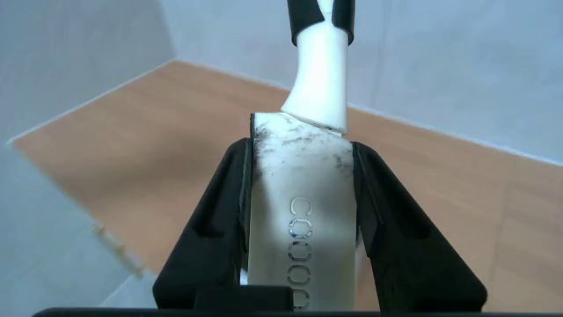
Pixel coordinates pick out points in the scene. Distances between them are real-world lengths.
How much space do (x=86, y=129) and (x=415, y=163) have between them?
2.886 ft

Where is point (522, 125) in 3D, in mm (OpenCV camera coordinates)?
(504, -63, 583)

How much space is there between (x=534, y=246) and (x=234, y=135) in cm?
62.0

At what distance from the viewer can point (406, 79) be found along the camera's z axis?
67.3cm

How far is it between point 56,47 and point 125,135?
32.8 centimetres

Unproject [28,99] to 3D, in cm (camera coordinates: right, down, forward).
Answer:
(-70.2, -15.8, 80.3)

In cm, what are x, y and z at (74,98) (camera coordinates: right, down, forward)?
(-63.5, -18.0, 88.9)

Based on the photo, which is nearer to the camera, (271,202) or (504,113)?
(271,202)

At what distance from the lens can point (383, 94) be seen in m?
0.732

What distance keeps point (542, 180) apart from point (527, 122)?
0.392 ft

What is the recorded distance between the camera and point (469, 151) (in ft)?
2.002

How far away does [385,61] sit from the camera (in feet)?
2.217

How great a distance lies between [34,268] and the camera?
958mm

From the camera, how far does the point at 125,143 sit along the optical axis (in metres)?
0.758

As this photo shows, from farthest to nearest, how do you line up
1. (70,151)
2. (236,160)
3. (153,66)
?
(153,66) → (70,151) → (236,160)

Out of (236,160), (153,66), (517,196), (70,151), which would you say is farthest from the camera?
(153,66)

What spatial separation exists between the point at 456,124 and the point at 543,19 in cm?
24.6

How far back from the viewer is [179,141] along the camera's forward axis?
739 mm

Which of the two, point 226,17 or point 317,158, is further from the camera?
point 226,17

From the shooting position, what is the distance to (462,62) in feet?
1.903

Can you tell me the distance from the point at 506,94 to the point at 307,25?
24.89 inches

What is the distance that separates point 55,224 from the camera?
96.4 cm

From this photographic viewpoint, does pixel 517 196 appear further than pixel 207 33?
No
